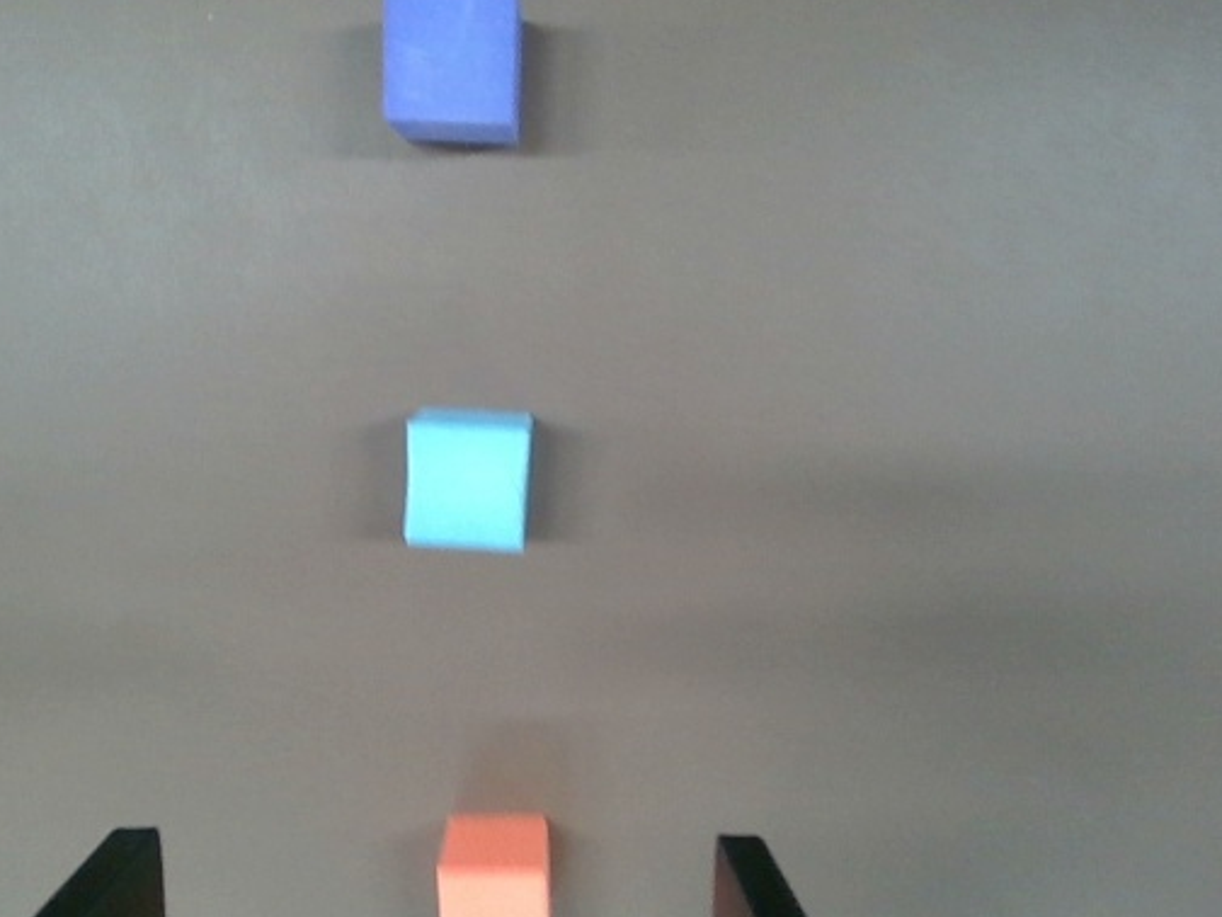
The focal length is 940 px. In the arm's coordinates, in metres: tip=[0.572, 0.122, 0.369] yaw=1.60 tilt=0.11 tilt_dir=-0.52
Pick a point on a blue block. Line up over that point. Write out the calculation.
Blue block: pixel (469, 481)
Spot straight below the gripper: (517, 503)
Gap right in the image ≈ -0.024 m
Gap up in the image ≈ 0.011 m
Image right, in the arm's axes = (cos(yaw), sin(yaw)) = (cos(1.60), sin(1.60)) = (-0.029, 1.000)
Image up, in the arm's axes = (-sin(yaw), cos(yaw)) = (-1.000, -0.029)
Move = gap right × image right + gap up × image up = -0.024 × (-0.029, 1.000) + 0.011 × (-1.000, -0.029) = (-0.010, -0.024) m
Target = tip + move = (0.572, 0.122) + (-0.010, -0.024) = (0.562, 0.098) m
Distance to move = √((-0.010)² + (-0.024)²) = 0.026 m
Lined up before moving (within 0.02 m)? 0.026 ≥ 0.02, so no
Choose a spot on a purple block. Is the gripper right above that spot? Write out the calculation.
Purple block: pixel (452, 54)
Spot straight below the gripper: (517, 503)
Gap right in the image ≈ -0.027 m
Gap up in the image ≈ 0.209 m
Image right, in the arm's axes = (cos(yaw), sin(yaw)) = (cos(1.60), sin(1.60)) = (-0.029, 1.000)
Image up, in the arm's axes = (-sin(yaw), cos(yaw)) = (-1.000, -0.029)
Move = gap right × image right + gap up × image up = -0.027 × (-0.029, 1.000) + 0.209 × (-1.000, -0.029) = (-0.208, -0.033) m
Target = tip + move = (0.572, 0.122) + (-0.208, -0.033) = (0.364, 0.089) m
Distance to move = √((-0.208)² + (-0.033)²) = 0.211 m
Lined up (within 0.02 m)? 0.211 ≥ 0.02, so no
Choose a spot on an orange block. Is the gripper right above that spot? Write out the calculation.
Orange block: pixel (493, 891)
Spot straight below the gripper: (517, 503)
Gap right in the image ≈ -0.017 m
Gap up in the image ≈ -0.224 m
Image right, in the arm's axes = (cos(yaw), sin(yaw)) = (cos(1.60), sin(1.60)) = (-0.029, 1.000)
Image up, in the arm's axes = (-sin(yaw), cos(yaw)) = (-1.000, -0.029)
Move = gap right × image right + gap up × image up = -0.017 × (-0.029, 1.000) + (-0.224) × (-1.000, -0.029) = (0.224, -0.011) m
Target = tip + move = (0.572, 0.122) + (0.224, -0.011) = (0.796, 0.111) m
Distance to move = √(0.224² + (-0.011)²) = 0.224 m
Lined up (within 0.02 m)? 0.224 ≥ 0.02, so no
